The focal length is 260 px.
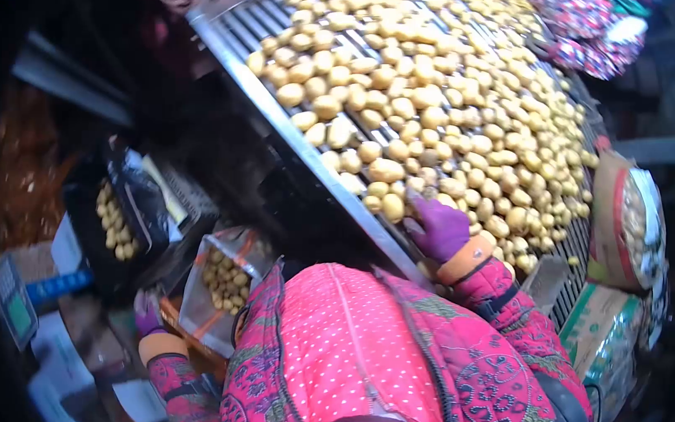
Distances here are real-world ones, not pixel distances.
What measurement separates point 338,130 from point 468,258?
30.6 cm

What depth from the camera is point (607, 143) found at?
0.557 metres

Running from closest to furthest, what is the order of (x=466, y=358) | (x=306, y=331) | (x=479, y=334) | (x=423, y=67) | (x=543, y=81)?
(x=466, y=358)
(x=479, y=334)
(x=306, y=331)
(x=423, y=67)
(x=543, y=81)

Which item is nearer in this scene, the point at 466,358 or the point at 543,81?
the point at 466,358

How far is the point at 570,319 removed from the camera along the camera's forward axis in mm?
528

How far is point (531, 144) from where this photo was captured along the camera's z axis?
0.460 m

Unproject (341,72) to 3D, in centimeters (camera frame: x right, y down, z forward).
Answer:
(-0.1, -26.3, 43.9)

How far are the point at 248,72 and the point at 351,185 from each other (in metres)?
0.283

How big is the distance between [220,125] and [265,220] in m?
0.534

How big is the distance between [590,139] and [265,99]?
1128 mm

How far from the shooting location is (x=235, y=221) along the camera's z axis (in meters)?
1.198

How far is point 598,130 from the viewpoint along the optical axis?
1.931 feet

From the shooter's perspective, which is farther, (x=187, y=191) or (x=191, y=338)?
(x=187, y=191)

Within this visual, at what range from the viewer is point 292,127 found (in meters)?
0.409

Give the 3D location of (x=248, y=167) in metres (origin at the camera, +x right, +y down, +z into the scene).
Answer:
(-0.440, -0.210, 1.190)

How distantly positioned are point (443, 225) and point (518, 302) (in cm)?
17.8

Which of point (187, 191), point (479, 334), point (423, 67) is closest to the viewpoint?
point (479, 334)

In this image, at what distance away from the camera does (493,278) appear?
33.2 cm

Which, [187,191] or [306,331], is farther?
[187,191]

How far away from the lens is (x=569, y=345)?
46.7 centimetres

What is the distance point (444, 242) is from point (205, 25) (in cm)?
65.0

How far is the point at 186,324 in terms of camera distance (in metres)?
0.579

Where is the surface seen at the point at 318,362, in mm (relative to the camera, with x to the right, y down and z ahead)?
(-23, 143, 214)
